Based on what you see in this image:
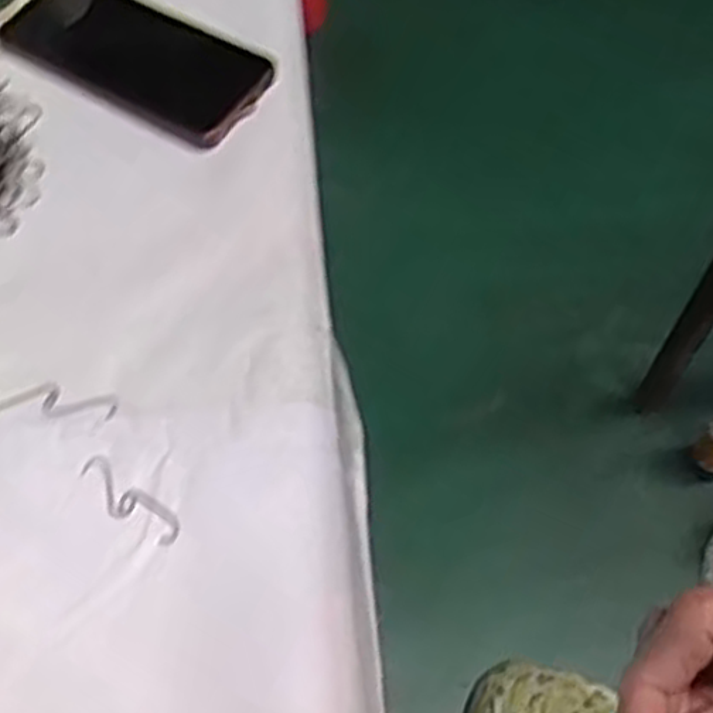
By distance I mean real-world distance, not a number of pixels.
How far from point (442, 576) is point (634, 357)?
1.480 feet

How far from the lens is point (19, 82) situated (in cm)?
60.7

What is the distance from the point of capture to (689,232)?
1646 millimetres

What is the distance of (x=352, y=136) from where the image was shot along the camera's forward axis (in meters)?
1.552

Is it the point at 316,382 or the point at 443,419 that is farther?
the point at 443,419

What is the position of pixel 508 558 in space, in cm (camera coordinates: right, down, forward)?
(20.5, 27.3, 134.1)

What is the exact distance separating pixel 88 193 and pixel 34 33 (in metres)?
0.127

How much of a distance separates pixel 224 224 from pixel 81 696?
0.862ft

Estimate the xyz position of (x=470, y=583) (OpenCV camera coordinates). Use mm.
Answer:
(151, 303, 1320)

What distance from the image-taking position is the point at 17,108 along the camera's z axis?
59.7 cm

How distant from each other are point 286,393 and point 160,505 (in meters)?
0.086

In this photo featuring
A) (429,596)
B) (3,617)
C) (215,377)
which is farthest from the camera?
(429,596)

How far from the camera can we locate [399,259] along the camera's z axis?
164.7cm

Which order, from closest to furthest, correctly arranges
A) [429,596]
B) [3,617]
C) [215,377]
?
[3,617], [215,377], [429,596]

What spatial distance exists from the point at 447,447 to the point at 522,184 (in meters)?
0.437

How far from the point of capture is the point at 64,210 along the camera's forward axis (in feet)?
1.851

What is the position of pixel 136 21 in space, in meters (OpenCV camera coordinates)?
(-0.140, -0.212, 0.634)

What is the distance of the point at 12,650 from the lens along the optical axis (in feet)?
1.422

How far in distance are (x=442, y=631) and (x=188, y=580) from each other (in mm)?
883

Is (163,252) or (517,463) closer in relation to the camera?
(163,252)

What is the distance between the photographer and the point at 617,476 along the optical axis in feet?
4.531

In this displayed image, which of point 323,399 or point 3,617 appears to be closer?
point 3,617

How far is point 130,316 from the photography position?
0.529m
